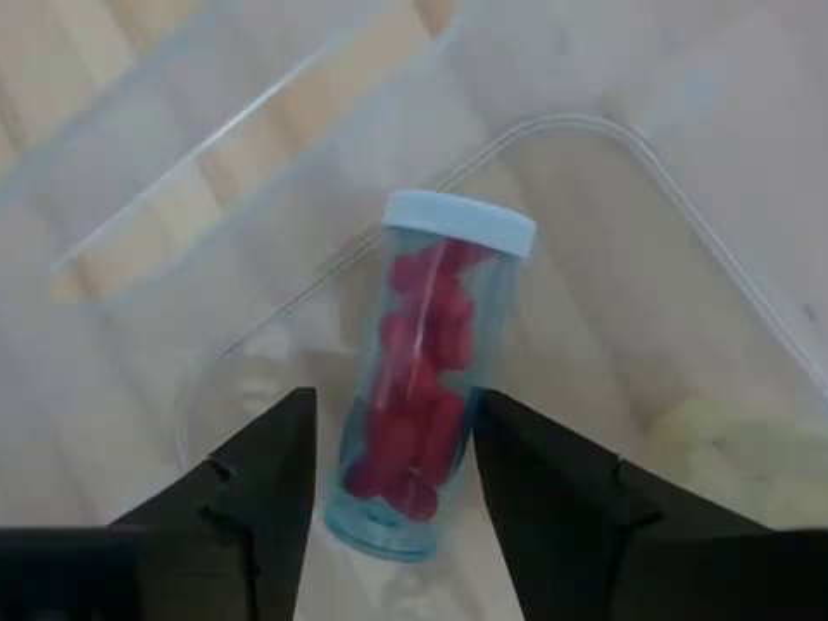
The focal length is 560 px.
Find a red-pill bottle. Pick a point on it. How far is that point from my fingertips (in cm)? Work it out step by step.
Where the fingertips would meet: at (403, 409), depth ~ 10.9 cm
Red-pill bottle: at (425, 373), depth ~ 9.8 cm
Forward = object depth - fingertip depth = 9.8 - 10.9 = -1.1 cm
Right of the fingertips ~ 0.3 cm
Down from the fingertips ~ -0.8 cm
Distance = sqrt(forward**2 + right**2 + down**2) = sqrt((-1.1)**2 + 0.3**2 + (-0.8)**2) = 1.4 cm
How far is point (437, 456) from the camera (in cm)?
10.0
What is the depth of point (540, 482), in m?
0.08
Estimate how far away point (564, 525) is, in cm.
7.2
